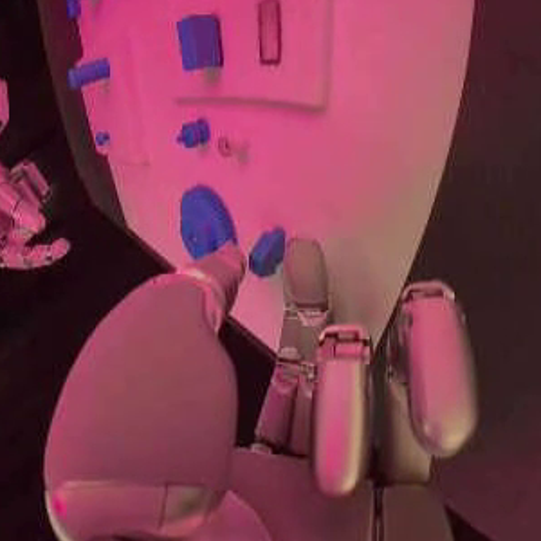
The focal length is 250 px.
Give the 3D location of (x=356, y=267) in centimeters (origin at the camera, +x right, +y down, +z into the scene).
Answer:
(5.5, -0.2, 15.4)

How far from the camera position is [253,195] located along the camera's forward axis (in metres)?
0.18

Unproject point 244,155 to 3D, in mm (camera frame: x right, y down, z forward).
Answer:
(-17, -65, 168)

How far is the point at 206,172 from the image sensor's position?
19.7 cm

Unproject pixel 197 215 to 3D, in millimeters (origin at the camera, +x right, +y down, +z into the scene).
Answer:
(-60, -38, 199)

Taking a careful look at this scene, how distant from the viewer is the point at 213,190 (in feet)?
0.65

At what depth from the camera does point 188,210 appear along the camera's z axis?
0.20 metres

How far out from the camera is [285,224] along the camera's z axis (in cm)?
17.4

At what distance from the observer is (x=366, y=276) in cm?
15.2

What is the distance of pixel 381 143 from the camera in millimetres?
115

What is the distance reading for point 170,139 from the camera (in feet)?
0.67

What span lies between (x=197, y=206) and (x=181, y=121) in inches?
2.35

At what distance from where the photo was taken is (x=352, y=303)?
16.6 centimetres
